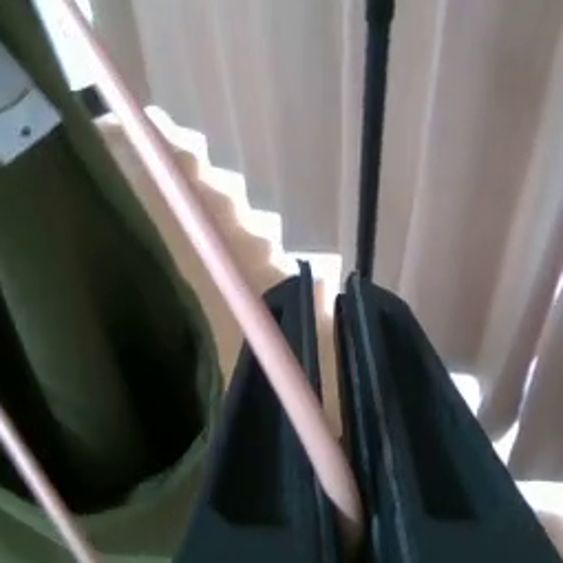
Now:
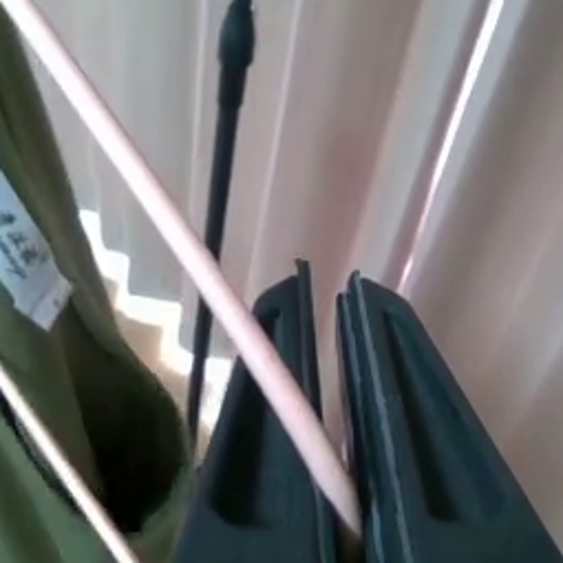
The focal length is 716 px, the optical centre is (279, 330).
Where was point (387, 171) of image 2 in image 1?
[559, 81]
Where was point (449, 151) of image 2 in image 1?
out of view
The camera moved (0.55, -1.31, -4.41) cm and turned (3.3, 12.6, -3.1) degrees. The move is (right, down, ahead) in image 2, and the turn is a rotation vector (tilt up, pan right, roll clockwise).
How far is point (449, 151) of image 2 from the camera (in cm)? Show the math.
Match in image 1: out of view, so can't triangulate
Depth by eye ≈ 75.5 cm
